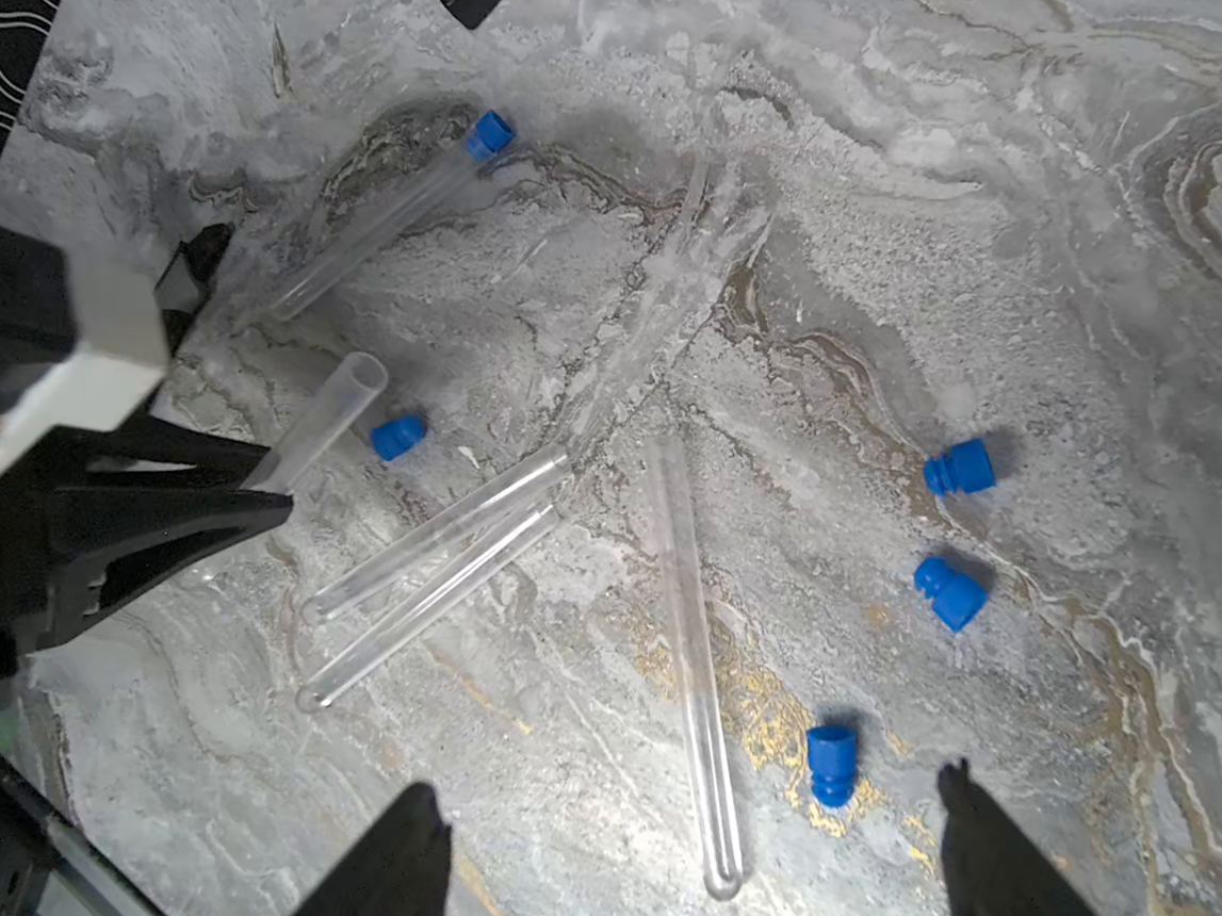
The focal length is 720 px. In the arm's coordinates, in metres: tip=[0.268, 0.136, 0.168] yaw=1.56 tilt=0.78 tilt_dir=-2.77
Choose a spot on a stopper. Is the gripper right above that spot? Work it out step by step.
Stopper: pixel (490, 134)
Where the gripper would land: (872, 705)
Gap right in the image ≈ -0.167 m
Gap up in the image ≈ 0.236 m
Image right, in the arm's axes = (cos(yaw), sin(yaw)) = (cos(1.56), sin(1.56)) = (0.011, 1.000)
Image up, in the arm's axes = (-sin(yaw), cos(yaw)) = (-1.000, 0.011)
Move = gap right · image right + gap up · image up = -0.167 · (0.011, 1.000) + 0.236 · (-1.000, 0.011) = (-0.238, -0.164) m
New position = tip + move = (0.268, 0.136) + (-0.238, -0.164) = (0.030, -0.028) m
Distance to move = √((-0.238)² + (-0.164)²) = 0.289 m
Lined up (within 0.02 m)? 0.289 ≥ 0.02, so no
